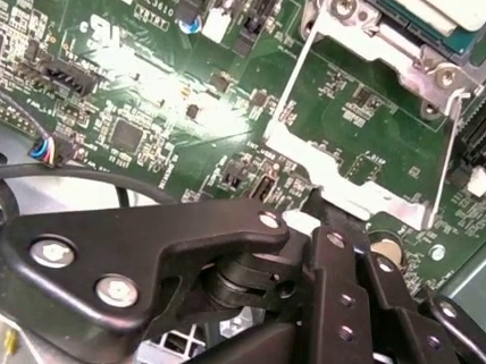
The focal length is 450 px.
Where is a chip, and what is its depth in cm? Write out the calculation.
Pixel: (127, 136)
Edge pixels: (119, 150), (132, 124)
Size in the image = √((132 − 119)² + (150 − 124)²) = 29 px
Physical size ≈ 1.2 cm
Distance = focal length × physical size ÷ size in the image = 450 × 1.2 ÷ 29 = 18.6 cm
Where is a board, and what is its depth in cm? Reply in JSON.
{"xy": [177, 113], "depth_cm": 18.0}
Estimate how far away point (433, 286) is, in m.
0.225
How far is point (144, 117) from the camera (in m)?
0.181
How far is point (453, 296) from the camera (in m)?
0.219
